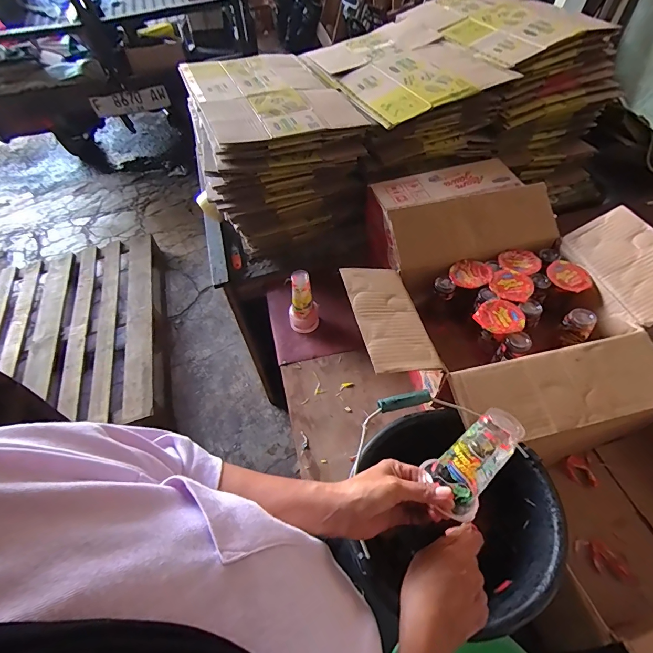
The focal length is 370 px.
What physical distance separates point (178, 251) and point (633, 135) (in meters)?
2.088

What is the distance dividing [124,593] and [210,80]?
3.756ft

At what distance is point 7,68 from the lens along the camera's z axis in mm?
1729

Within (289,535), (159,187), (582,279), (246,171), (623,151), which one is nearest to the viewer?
(289,535)

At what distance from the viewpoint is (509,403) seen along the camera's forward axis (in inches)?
21.76

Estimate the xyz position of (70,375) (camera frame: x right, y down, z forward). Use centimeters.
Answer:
(-107.5, 20.4, 156.6)

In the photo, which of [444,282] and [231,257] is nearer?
[444,282]

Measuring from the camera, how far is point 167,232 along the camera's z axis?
2.218m

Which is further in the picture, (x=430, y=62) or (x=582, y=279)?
(x=430, y=62)

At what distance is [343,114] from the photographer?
0.900 meters

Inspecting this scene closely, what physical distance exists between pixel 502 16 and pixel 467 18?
0.106m

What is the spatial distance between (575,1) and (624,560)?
200.2 cm

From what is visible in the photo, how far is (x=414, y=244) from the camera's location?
70.9 cm

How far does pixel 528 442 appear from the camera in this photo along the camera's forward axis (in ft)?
1.750

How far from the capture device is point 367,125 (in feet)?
2.941

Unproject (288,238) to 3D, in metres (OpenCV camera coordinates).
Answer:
(-0.102, -0.241, 1.019)

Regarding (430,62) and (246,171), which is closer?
(246,171)

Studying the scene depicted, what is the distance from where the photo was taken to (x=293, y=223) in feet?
3.254

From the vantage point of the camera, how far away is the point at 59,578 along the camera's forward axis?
186 millimetres

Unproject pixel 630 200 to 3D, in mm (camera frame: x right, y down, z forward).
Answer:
(928, -384, 1142)

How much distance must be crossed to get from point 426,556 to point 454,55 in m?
1.170

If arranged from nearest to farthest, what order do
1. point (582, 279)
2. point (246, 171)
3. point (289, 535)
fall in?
point (289, 535) → point (582, 279) → point (246, 171)

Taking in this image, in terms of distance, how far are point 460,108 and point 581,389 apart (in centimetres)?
72.7
